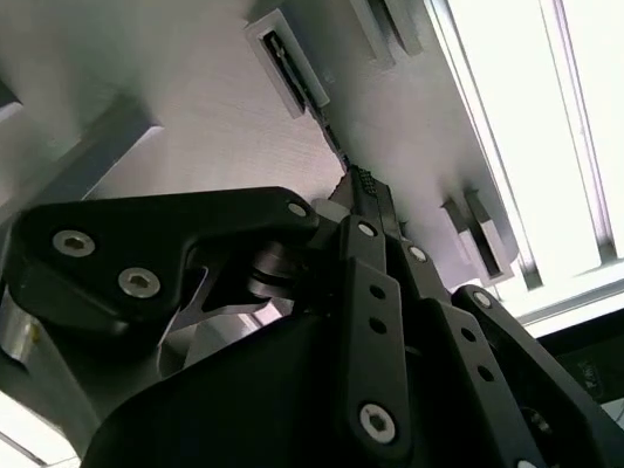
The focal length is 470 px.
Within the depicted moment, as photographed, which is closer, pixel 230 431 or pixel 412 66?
pixel 230 431

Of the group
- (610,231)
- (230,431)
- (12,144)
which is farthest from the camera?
(610,231)

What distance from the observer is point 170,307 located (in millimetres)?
77

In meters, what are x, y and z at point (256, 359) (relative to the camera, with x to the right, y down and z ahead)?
(-0.009, 0.020, 0.076)

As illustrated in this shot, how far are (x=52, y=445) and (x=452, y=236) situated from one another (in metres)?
0.310

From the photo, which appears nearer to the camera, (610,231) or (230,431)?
(230,431)

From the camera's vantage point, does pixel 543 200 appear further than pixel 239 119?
Yes

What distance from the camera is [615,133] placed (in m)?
0.197

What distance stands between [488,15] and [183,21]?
0.116 metres

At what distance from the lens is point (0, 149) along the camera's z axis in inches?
7.95

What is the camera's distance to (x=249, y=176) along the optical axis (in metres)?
0.207

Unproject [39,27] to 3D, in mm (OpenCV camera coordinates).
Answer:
(-103, -78, 175)

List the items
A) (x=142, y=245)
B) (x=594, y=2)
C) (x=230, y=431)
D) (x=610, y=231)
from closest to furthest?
(x=230, y=431)
(x=142, y=245)
(x=594, y=2)
(x=610, y=231)

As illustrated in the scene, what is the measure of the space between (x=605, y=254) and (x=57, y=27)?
0.271 meters

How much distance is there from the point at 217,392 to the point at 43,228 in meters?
0.040

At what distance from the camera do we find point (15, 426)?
319 millimetres

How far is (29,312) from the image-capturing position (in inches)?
3.01

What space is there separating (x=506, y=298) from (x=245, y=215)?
19.3 cm

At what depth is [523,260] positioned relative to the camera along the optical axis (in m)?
0.237

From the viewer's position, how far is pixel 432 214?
0.216 meters

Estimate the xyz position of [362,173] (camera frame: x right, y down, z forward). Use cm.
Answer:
(1.8, -2.1, 16.4)

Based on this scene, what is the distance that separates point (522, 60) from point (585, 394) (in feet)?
0.450

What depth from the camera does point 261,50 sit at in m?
0.154
